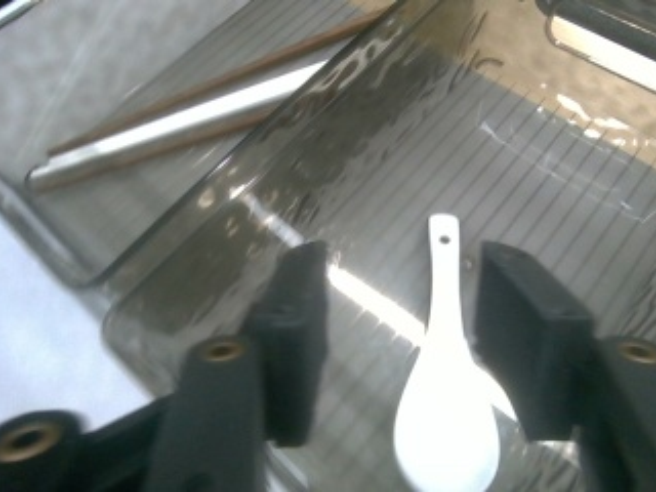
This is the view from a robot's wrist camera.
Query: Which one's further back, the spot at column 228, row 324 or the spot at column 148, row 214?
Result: spot at column 148, row 214
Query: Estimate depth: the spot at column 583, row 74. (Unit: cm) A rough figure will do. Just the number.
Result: 24
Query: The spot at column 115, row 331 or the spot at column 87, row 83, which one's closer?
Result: spot at column 115, row 331
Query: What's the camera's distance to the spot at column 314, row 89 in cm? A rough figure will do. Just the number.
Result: 19
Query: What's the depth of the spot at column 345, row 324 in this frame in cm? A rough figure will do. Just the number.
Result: 22
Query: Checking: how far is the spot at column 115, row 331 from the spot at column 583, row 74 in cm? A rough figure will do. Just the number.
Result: 26
